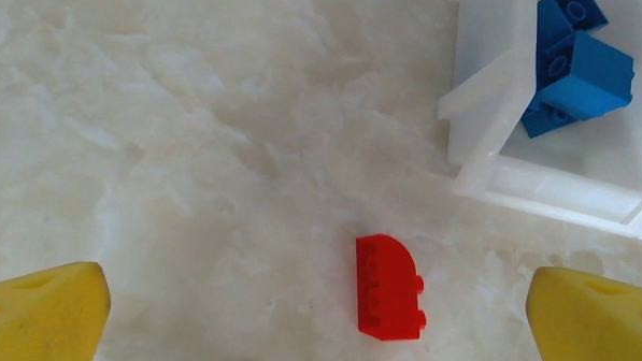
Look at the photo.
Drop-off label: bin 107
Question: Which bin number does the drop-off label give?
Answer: Bin 107

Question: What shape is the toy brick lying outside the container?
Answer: It is a block with one rounded corner, flat sides and small studs.

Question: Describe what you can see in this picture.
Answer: A red toy brick lies on a pale, marbled surface, and a white plastic container at the upper right holds some blue bricks. Two yellow gripper fingertips show at the lower left and right edges.

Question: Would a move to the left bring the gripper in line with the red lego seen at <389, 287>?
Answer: No.

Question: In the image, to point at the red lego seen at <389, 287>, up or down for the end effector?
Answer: Down.

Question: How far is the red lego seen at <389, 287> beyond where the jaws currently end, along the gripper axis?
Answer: 7.6cm.

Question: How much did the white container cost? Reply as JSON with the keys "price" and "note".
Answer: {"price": null, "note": "The photo can't show what the container cost."}

